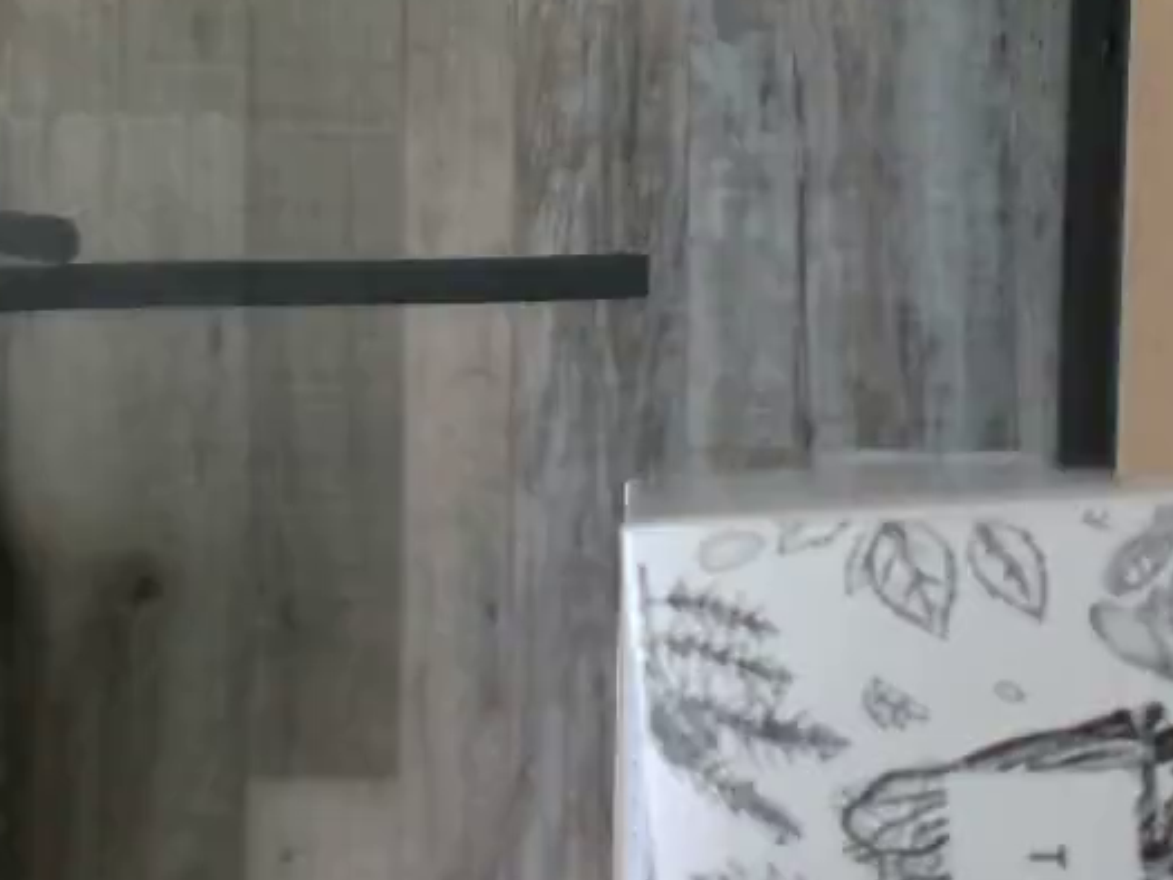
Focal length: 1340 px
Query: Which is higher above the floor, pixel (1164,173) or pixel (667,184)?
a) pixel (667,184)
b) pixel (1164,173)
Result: b
